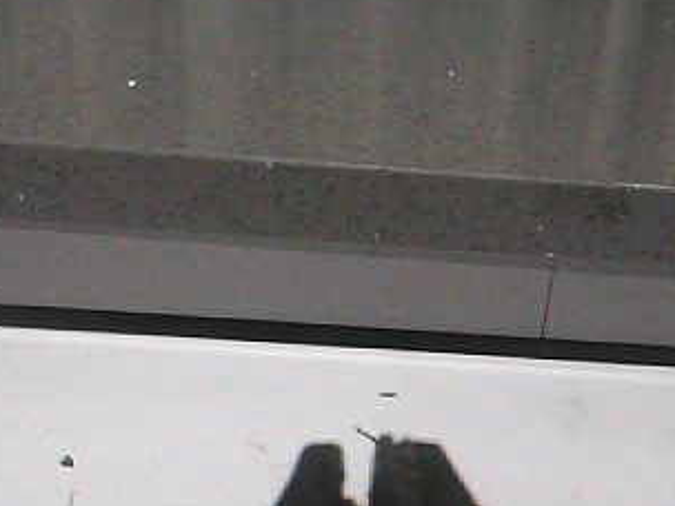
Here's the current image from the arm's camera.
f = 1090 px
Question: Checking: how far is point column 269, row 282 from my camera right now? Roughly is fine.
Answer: 53 centimetres

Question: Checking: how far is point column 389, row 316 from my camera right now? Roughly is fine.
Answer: 54 centimetres

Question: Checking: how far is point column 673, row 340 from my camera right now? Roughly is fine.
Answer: 54 centimetres

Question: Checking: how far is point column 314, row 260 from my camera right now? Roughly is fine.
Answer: 53 centimetres

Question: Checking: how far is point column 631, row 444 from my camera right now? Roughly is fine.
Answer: 47 centimetres

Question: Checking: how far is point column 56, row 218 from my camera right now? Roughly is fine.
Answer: 52 centimetres

